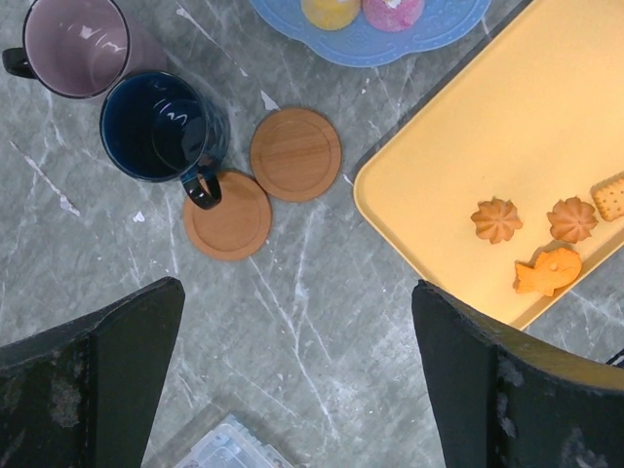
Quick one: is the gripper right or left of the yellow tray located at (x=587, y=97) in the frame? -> left
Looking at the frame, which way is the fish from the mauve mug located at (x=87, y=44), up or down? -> down
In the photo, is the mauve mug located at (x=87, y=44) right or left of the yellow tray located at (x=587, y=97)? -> left
